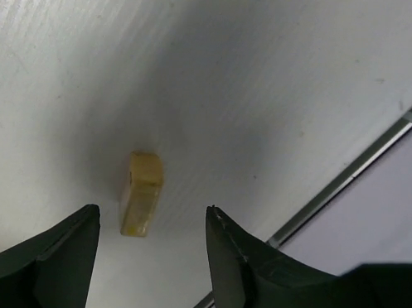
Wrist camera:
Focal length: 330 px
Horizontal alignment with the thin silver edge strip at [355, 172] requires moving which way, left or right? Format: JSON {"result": "right"}
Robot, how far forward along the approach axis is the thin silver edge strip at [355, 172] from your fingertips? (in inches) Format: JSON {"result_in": 1.1}
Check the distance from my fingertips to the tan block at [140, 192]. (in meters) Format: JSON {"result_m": 0.018}
